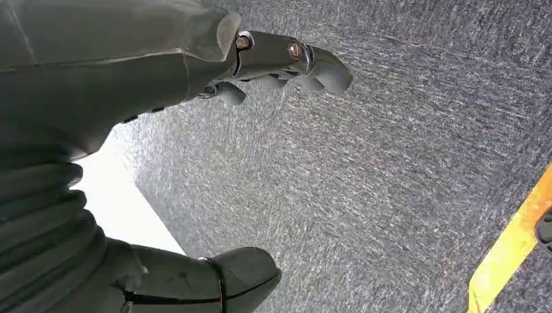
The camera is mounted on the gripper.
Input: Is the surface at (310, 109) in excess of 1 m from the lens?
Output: no
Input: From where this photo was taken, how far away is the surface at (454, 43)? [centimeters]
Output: about 48.7 cm
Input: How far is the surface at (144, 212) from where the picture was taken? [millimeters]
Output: about 1628 mm
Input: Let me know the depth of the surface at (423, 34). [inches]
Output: about 20.5 in
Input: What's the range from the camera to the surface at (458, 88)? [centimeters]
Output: about 48.9 cm
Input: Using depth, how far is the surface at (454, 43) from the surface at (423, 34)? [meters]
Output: about 0.058 m
